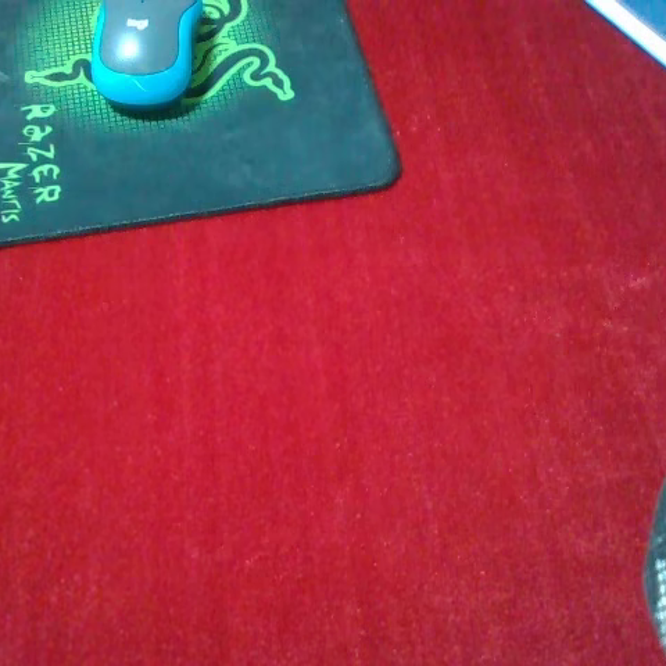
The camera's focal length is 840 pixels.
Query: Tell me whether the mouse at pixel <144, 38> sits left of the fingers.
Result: Yes.
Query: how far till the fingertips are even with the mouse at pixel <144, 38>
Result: Around 0.375 m forward.
